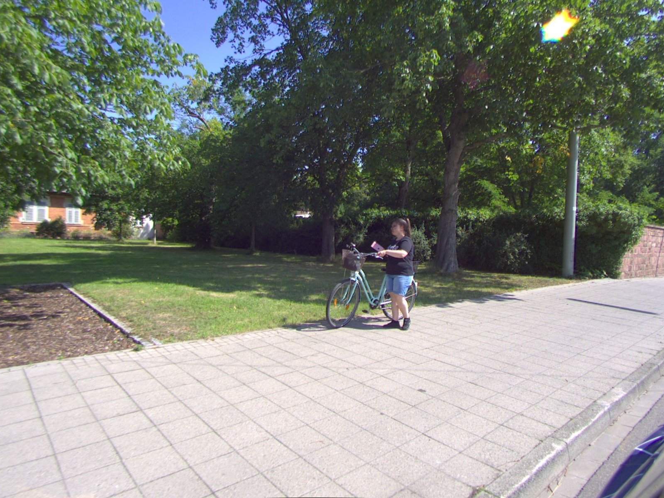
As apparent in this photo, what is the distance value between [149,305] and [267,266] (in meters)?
7.99

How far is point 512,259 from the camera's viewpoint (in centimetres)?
1521

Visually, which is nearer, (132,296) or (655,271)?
(132,296)

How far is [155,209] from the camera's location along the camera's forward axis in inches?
892

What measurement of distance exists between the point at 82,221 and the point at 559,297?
46783 mm

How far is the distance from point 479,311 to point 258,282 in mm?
5038

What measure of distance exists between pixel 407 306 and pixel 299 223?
17.4 m

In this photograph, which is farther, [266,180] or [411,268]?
[266,180]

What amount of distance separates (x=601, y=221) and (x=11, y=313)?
16.0 m

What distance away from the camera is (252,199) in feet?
48.3

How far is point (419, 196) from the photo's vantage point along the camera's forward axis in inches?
1330

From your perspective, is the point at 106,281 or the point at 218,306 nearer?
the point at 218,306

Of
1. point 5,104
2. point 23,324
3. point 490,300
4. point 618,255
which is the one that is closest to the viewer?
point 5,104

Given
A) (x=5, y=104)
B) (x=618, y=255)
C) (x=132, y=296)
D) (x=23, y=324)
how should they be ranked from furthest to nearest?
(x=618, y=255) > (x=132, y=296) > (x=23, y=324) > (x=5, y=104)

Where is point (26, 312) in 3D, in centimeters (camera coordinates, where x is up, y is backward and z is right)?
(-96, -630, -480)

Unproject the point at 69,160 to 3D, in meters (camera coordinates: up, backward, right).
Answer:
(1.08, -5.09, -3.33)

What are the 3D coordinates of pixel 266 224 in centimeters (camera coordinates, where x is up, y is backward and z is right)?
(150, -2629, -424)

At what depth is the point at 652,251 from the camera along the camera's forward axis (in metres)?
17.0

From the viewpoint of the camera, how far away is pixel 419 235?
59.0 feet

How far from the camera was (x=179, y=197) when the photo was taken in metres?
22.4

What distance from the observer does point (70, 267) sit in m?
12.0

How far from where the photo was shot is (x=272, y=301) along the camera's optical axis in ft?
24.9

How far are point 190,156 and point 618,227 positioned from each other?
14656 millimetres
